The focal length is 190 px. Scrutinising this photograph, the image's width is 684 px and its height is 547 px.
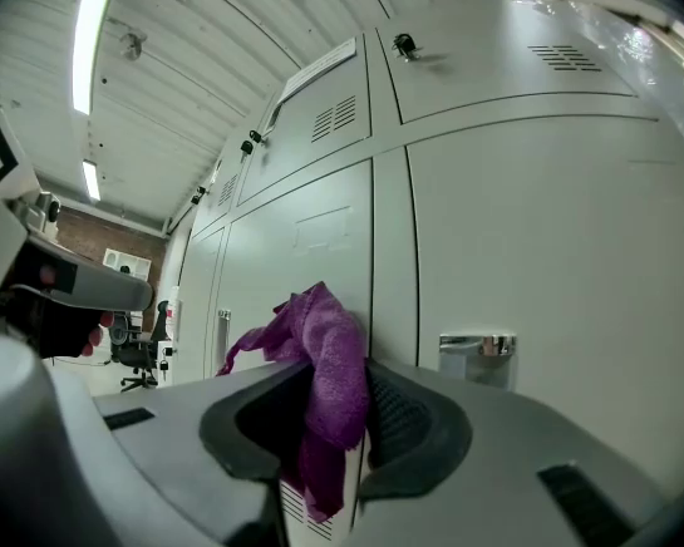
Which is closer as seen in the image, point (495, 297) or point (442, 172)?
point (495, 297)

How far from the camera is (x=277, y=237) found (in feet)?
0.66

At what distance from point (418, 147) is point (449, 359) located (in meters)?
0.15

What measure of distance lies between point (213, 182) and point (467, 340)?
65.4cm

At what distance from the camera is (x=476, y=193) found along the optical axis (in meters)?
0.10

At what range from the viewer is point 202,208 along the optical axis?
1.498ft

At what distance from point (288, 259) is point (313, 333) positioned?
0.10 m

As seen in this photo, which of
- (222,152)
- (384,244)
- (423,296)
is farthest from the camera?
(222,152)

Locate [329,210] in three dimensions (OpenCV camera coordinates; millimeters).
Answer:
(-11, -58, 167)

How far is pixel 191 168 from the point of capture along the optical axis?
1.90 metres

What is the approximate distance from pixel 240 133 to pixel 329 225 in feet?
1.85

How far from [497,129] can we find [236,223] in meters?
0.34

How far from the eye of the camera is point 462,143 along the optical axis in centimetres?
10.9

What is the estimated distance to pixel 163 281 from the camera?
8.814 feet

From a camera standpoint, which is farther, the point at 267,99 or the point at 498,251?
the point at 267,99

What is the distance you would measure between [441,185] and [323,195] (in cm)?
10.8

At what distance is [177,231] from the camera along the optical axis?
9.334 feet

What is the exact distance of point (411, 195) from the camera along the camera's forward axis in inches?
4.95

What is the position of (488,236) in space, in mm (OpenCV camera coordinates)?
(86, -21, 93)

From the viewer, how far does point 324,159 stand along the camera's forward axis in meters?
0.19

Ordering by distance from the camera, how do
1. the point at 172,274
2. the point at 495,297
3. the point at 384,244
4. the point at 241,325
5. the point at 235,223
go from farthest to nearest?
the point at 172,274
the point at 235,223
the point at 241,325
the point at 384,244
the point at 495,297

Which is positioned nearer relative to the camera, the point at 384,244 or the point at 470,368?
the point at 470,368

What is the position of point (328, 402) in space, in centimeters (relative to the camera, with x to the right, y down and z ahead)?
(-0.6, 5.7, 7.6)
